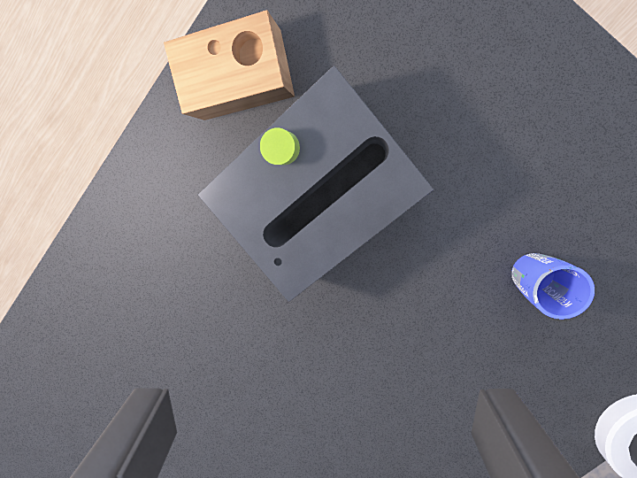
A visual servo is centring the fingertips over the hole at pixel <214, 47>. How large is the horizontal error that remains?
20.6cm
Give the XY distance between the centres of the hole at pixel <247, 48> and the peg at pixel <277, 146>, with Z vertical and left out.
9.1cm
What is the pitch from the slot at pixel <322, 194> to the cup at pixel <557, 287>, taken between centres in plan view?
20.7cm
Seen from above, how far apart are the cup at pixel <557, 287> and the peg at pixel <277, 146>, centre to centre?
25.0cm
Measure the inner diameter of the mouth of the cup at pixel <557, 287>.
3.9cm
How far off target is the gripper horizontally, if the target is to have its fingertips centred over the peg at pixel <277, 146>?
9.9cm
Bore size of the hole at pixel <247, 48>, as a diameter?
2.7cm
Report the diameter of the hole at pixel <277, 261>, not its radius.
0.7cm
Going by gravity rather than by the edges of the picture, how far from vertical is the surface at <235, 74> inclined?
90 deg
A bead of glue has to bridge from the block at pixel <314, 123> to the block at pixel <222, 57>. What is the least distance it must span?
2.5cm
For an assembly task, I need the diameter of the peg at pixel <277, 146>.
2.6cm
